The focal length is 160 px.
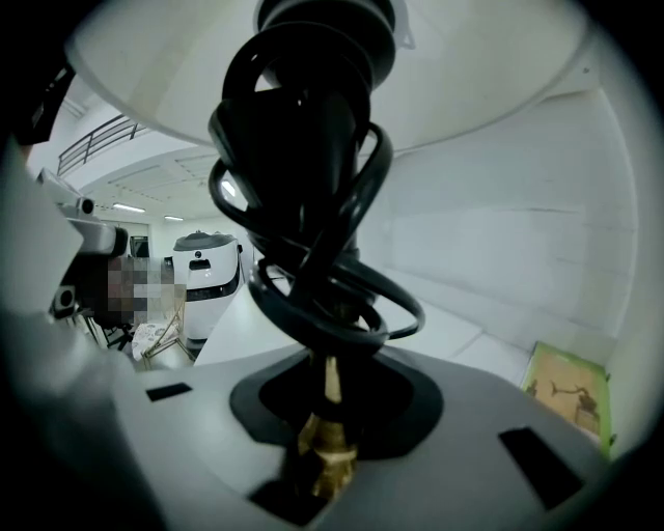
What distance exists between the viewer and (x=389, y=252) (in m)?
0.59

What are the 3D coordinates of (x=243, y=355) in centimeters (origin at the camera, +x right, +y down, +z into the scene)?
(-17.1, 17.3, 24.5)

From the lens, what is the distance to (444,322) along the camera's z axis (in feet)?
1.00

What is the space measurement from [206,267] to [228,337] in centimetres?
98.6

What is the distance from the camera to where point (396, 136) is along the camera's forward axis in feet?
1.16

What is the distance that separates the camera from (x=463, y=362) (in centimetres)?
18.8

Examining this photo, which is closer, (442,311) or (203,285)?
(442,311)

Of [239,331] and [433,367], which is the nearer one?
[433,367]

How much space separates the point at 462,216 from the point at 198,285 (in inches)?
58.71

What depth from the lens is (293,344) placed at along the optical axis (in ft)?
0.93

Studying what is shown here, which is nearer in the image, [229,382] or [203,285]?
[229,382]

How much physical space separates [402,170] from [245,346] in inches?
26.43

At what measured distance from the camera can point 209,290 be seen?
3.236 feet

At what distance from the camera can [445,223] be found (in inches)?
14.17

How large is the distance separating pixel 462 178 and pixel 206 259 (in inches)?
56.27

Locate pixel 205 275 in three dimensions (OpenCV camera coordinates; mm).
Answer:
(-952, 89, 967)

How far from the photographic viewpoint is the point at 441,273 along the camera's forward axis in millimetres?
387

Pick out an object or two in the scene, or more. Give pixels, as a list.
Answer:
- black cord (357, 212)
